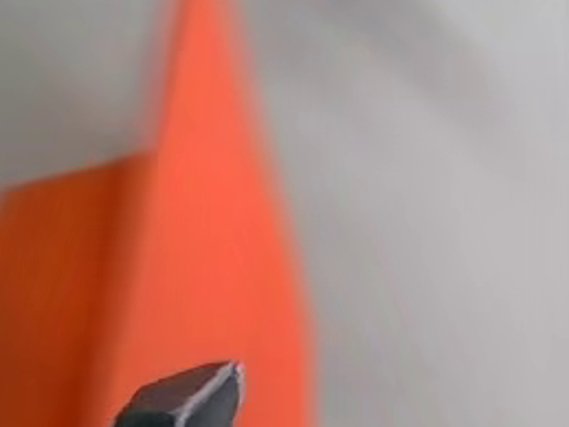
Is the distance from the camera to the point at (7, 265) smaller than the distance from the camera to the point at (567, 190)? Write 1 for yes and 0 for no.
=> 1
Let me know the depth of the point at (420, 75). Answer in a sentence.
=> Along the camera's viewing axis, the point at (420, 75) is 12.1 inches out.
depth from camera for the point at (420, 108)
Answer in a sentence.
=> In camera coordinates, the point at (420, 108) has a depth of 11.7 inches.
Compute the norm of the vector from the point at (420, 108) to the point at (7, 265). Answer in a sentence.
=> distance from the point at (420, 108) to the point at (7, 265) is roughly 6.7 inches
